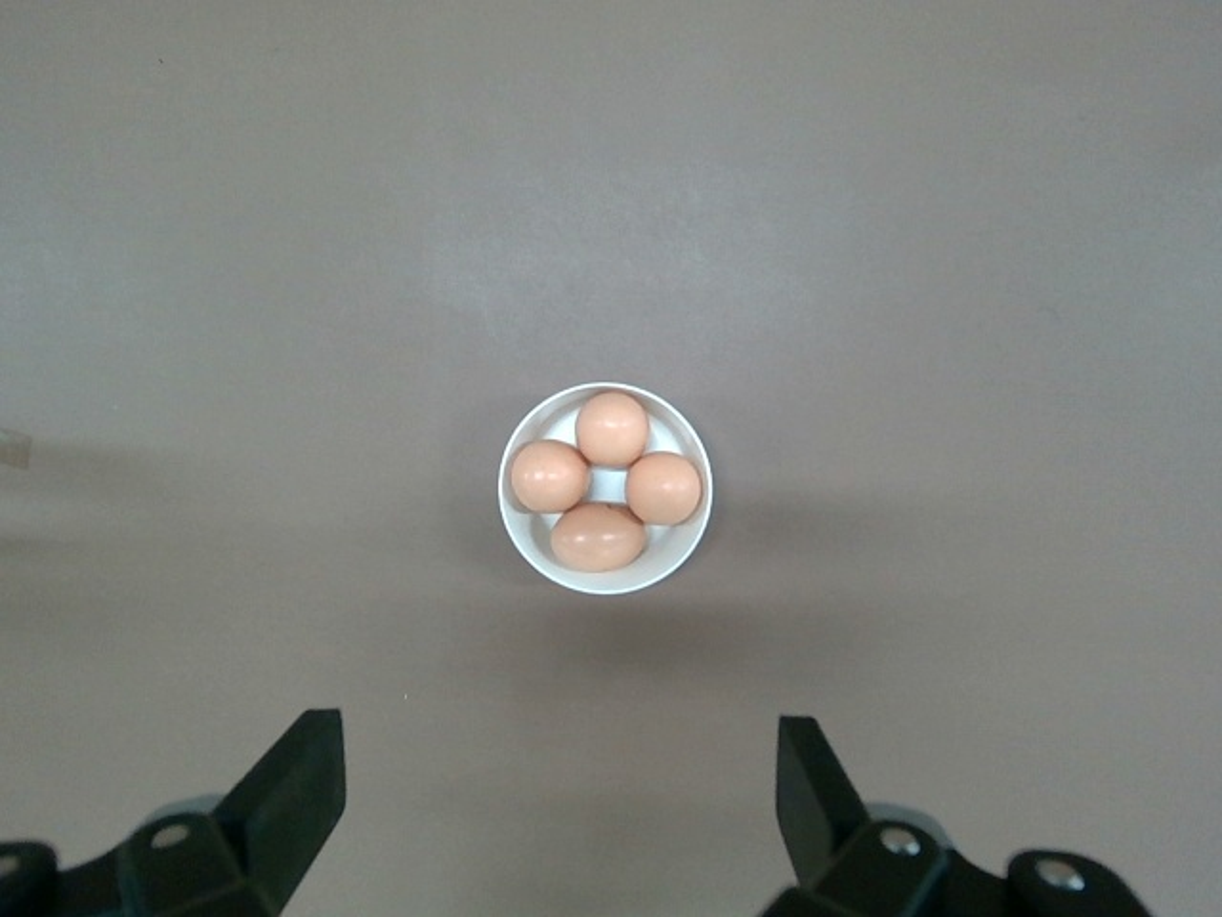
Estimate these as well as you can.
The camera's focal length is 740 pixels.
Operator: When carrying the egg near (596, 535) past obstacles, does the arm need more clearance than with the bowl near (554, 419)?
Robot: No.
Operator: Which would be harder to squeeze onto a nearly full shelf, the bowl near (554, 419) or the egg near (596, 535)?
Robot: The bowl.
